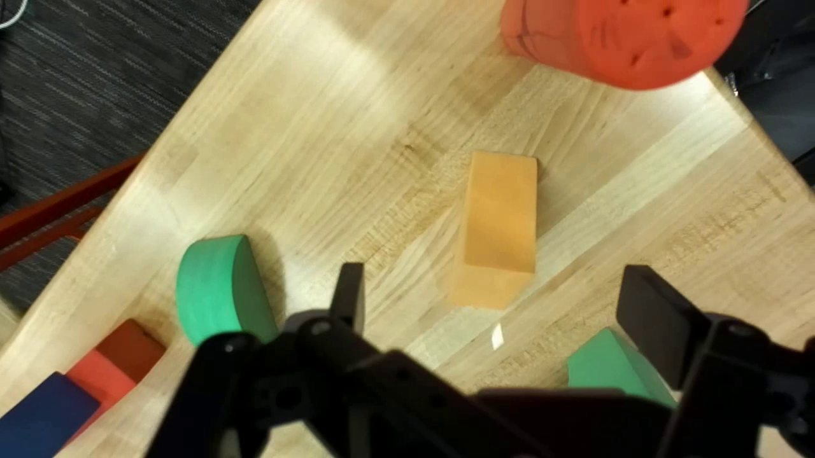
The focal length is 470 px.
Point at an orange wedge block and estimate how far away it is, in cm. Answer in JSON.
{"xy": [500, 217], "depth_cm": 25.3}
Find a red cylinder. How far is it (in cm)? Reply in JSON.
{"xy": [573, 38], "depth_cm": 11.3}
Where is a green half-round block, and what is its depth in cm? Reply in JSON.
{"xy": [213, 287], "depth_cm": 27.6}
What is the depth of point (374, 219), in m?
0.293
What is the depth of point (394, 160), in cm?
27.9
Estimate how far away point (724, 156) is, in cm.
26.6
